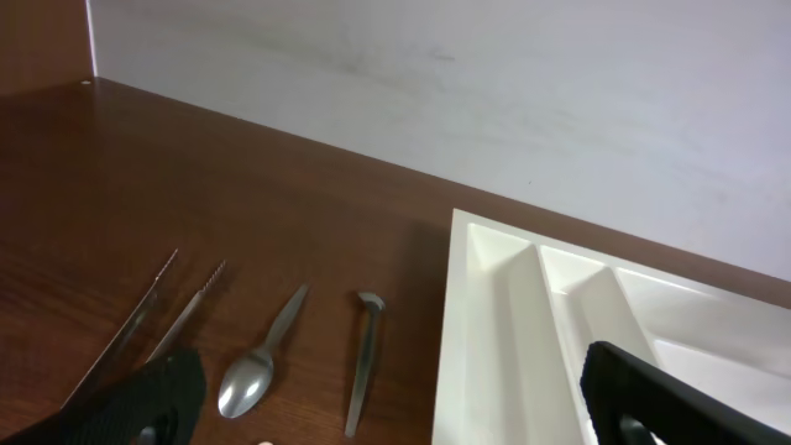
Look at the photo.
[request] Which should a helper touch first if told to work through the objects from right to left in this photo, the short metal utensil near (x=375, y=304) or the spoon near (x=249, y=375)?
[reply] the short metal utensil
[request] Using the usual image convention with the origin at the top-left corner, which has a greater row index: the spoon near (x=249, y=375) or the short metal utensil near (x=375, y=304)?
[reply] the spoon
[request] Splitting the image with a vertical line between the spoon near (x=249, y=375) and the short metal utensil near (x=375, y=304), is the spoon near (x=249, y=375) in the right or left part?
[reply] left
